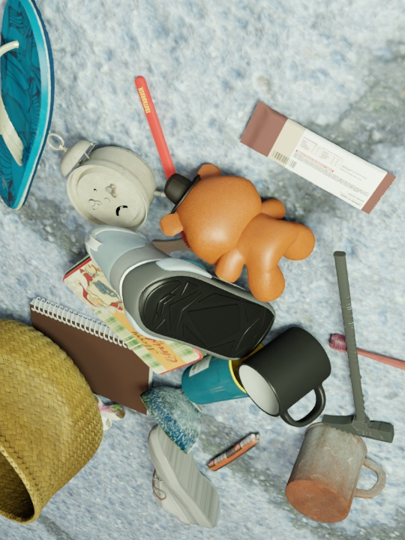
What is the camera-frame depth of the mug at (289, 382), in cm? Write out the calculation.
Edge pixels: (265, 344), (319, 415)
Physical size across the line of sight ≈ 11.2 cm
Apparent size = √((319 − 265)² + (415 − 344)²) = 89 px
Focal length ≈ 690 px
Depth = focal length × physical size / apparent size = 690 × 11.2 / 89 = 86.8 cm
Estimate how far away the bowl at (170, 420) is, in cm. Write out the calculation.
Edge pixels: (146, 390), (197, 441)
Physical size across the line of sight ≈ 10.8 cm
Apparent size = √((197 − 146)² + (441 − 390)²) = 72 px
Depth = focal length × physical size / apparent size = 690 × 10.8 / 72 = 103.5 cm
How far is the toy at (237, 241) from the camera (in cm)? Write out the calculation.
Edge pixels: (175, 174), (296, 260)
Physical size across the line of sight ≈ 16.3 cm
Apparent size = √((296 − 175)² + (260 − 174)²) = 148 px
Depth = focal length × physical size / apparent size = 690 × 16.3 / 148 = 76.0 cm
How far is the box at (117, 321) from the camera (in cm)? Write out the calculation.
Edge pixels: (69, 269), (184, 366)
Physical size across the line of sight ≈ 20.7 cm
Apparent size = √((184 − 69)² + (366 − 269)²) = 150 px
Depth = focal length × physical size / apparent size = 690 × 20.7 / 150 = 95.2 cm
